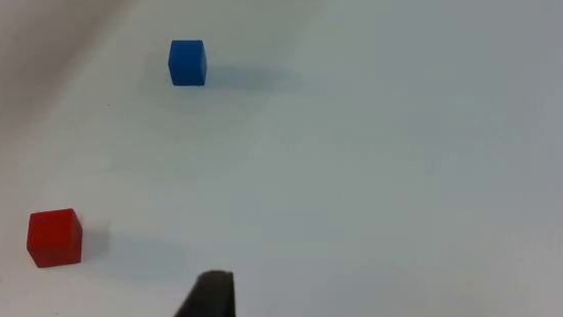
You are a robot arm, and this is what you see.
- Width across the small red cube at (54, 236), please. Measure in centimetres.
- roughly 3.6 cm
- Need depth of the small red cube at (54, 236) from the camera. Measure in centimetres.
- 42.1 cm or so.
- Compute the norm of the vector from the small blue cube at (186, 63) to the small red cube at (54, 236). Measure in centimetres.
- Roughly 18.6 cm in a straight line.
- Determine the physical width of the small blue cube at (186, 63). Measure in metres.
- I'd put it at 0.034 m.
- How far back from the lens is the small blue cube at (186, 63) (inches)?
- About 20.8 in from the camera.
